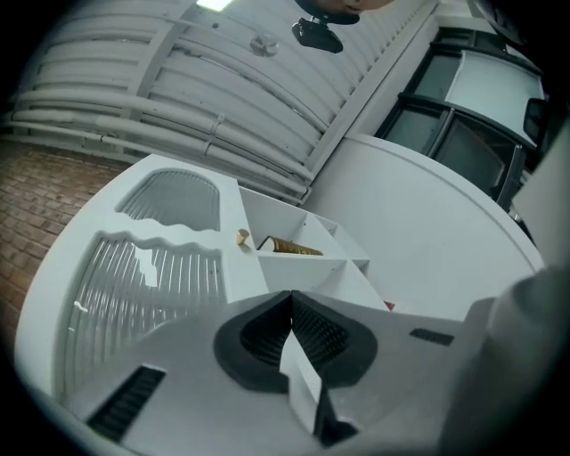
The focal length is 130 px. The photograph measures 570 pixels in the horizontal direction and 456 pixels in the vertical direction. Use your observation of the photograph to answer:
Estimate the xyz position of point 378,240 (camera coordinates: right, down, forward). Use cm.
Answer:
(66.5, 8.8, 87.1)

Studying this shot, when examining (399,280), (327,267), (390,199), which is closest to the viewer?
(327,267)

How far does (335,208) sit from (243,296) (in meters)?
1.218

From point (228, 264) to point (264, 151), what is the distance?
99.9cm

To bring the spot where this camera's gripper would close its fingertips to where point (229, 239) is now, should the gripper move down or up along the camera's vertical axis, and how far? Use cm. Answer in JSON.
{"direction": "up", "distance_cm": 3.5}

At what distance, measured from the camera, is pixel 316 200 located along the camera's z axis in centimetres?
143.4

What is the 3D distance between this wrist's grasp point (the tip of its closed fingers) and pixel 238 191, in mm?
350

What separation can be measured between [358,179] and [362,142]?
429mm

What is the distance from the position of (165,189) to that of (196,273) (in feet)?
0.745

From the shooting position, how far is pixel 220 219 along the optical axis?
0.794 feet

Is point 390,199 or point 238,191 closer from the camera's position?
point 238,191

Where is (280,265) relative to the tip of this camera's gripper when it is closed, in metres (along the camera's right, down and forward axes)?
(-0.026, 0.034, 0.192)

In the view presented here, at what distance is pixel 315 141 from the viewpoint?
4.656 ft

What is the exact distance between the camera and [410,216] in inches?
28.64

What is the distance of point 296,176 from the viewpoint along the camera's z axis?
1432 millimetres

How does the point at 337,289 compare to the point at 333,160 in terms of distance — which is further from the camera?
the point at 333,160

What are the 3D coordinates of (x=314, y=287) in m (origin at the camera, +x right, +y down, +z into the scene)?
(0.113, 0.249, 0.532)

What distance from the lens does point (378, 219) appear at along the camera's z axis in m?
0.906

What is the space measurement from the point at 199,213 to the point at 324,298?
10.46 inches

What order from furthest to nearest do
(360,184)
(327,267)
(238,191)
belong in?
(360,184) → (327,267) → (238,191)

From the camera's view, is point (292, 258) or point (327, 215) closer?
point (292, 258)

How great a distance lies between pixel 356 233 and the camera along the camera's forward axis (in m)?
1.020

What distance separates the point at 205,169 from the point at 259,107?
1.131 meters

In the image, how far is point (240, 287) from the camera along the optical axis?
0.161m

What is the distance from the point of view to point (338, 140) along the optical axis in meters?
1.291

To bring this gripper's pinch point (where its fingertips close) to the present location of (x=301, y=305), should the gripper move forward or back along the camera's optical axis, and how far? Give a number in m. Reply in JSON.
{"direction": "back", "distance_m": 0.022}

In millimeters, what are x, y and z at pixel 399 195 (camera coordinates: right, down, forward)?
(816, -239, 805)
